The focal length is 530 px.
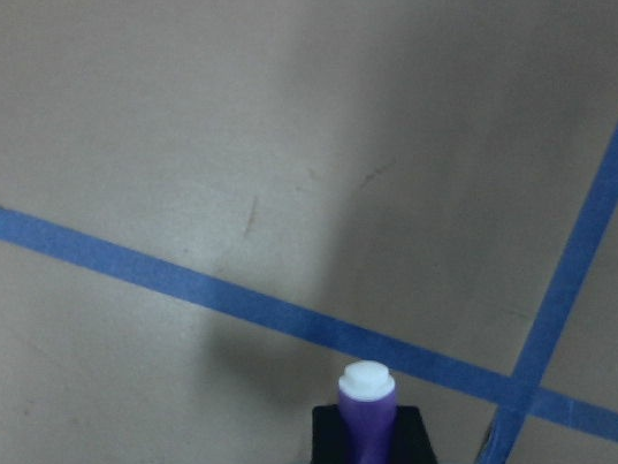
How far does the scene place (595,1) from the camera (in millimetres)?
156

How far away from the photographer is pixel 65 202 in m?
0.164

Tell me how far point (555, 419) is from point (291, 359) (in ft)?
0.296

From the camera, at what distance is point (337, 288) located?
0.168 m

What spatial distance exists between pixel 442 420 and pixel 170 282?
0.325 feet

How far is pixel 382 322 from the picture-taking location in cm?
16.9

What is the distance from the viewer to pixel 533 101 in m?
0.160

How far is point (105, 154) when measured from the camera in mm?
162

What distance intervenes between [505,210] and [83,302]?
135 millimetres

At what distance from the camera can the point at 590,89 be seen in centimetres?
16.0

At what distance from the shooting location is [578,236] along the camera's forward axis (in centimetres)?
16.6

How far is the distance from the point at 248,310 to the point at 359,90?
76 millimetres

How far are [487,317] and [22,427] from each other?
15.4 cm

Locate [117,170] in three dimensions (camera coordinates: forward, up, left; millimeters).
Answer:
(163, 18, 57)

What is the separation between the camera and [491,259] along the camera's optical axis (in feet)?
0.547

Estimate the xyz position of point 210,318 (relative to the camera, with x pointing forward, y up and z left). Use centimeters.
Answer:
(16.9, -2.7, 3.1)

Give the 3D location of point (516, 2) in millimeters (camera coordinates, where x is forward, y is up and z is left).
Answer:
(156, 67, -61)

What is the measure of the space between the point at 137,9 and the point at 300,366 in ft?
0.387
